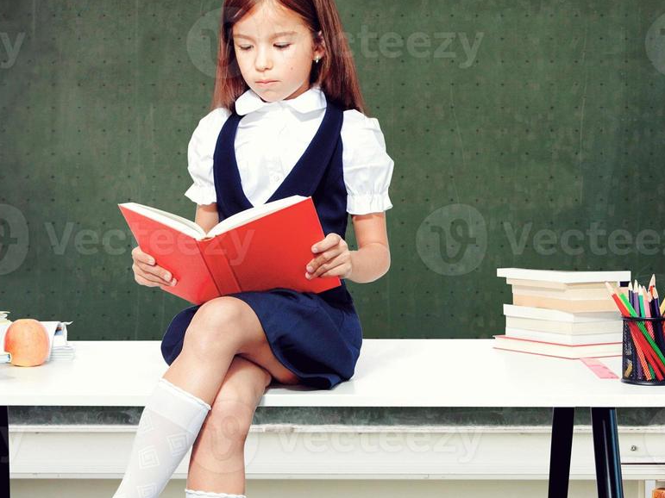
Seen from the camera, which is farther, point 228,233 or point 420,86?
point 420,86

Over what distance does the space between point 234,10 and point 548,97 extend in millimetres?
1041

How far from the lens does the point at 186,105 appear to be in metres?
2.98

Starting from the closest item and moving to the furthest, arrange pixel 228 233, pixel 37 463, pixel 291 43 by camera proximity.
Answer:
pixel 228 233 → pixel 291 43 → pixel 37 463

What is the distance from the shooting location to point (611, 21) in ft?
9.88

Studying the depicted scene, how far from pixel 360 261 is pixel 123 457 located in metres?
0.98

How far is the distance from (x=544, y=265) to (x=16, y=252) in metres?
1.34

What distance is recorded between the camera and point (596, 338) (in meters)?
2.43

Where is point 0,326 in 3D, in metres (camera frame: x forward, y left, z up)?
(2.15, 0.61, -0.14)

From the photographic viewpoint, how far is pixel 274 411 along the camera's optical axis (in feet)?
9.55

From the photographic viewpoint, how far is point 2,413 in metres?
2.40

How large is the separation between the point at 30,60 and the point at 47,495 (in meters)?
1.10

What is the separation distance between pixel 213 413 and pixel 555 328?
33.1 inches

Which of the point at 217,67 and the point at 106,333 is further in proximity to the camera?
the point at 106,333

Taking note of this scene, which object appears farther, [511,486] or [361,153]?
[511,486]

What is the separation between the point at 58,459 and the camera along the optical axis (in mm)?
2867

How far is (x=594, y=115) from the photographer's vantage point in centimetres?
302

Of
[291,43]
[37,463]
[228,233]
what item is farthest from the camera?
[37,463]

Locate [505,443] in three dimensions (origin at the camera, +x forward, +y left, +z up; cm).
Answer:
(295, -43, -48)

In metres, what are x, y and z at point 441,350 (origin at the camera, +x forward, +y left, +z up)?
(2.52, -0.23, -0.22)

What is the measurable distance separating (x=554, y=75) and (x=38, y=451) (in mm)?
1589

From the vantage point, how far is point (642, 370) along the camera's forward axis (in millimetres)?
2057

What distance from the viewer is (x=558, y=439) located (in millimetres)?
2383
